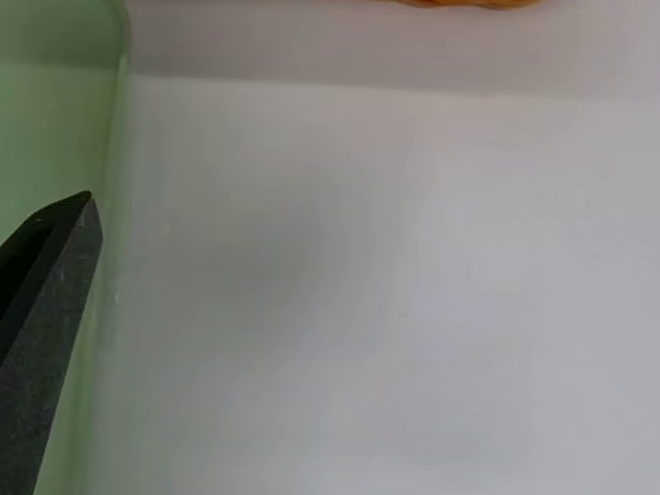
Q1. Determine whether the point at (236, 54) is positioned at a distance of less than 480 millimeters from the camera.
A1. yep

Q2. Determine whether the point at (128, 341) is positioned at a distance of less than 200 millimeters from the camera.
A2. nope

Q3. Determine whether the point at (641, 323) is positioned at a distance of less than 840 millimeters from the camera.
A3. yep

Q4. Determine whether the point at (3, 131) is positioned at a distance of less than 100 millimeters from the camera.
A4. nope

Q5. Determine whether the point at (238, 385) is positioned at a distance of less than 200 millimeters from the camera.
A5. nope

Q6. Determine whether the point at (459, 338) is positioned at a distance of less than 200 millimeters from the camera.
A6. nope

